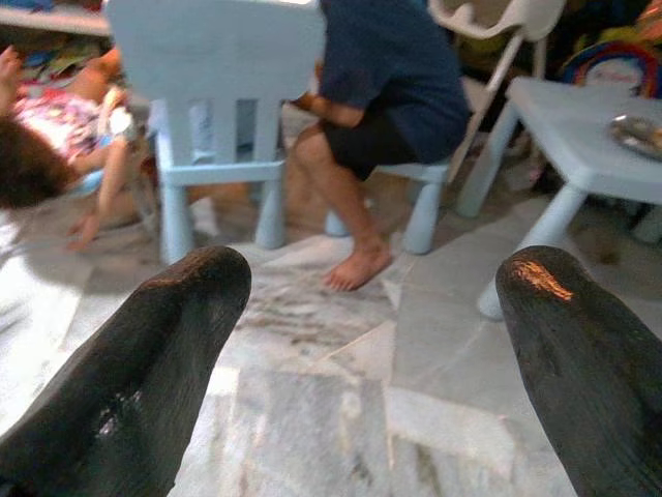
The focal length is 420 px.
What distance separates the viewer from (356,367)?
3.051 ft

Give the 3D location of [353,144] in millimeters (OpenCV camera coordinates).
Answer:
(50, -229, 974)

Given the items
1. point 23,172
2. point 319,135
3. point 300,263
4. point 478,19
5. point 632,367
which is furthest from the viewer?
point 478,19

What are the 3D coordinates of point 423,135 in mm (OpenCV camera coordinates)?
(219, -258, 1002)

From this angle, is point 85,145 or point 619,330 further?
point 85,145

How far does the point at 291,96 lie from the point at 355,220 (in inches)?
13.45

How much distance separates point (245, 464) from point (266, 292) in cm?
40.1

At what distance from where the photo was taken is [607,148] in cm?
86.9

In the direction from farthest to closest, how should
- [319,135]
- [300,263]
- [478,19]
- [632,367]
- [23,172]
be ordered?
1. [478,19]
2. [300,263]
3. [319,135]
4. [23,172]
5. [632,367]

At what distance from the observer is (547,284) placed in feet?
0.265

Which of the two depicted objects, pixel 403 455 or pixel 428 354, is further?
pixel 428 354

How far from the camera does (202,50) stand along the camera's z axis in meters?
0.738

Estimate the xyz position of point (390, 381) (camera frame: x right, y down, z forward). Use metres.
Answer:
(0.128, 0.297, 0.913)

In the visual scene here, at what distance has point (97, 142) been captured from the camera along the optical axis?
104.5 cm

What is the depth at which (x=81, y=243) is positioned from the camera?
0.889 meters

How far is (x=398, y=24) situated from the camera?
91.1cm

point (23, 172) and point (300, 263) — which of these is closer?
point (23, 172)

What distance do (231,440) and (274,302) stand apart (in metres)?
0.333

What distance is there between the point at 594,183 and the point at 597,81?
711mm

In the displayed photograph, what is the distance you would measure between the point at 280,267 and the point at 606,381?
1.071m

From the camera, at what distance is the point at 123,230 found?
3.794 ft

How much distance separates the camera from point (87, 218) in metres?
0.880

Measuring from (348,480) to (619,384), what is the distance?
0.810m
